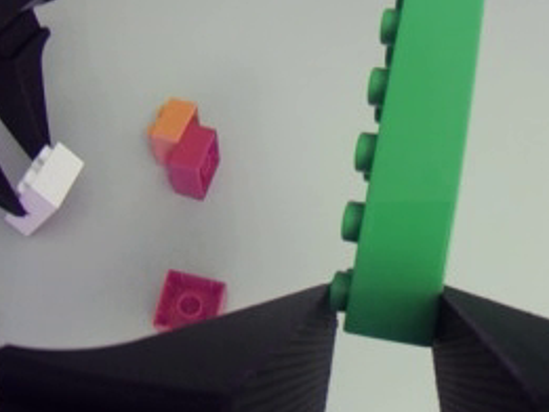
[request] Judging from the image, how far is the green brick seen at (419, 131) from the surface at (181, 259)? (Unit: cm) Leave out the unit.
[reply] 18.8
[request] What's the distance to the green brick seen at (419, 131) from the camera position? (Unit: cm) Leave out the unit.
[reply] 11.5
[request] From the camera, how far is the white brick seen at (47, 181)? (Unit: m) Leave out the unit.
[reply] 0.230
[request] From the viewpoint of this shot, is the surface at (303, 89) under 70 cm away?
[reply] Yes.
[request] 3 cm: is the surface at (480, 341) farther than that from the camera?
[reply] Yes.
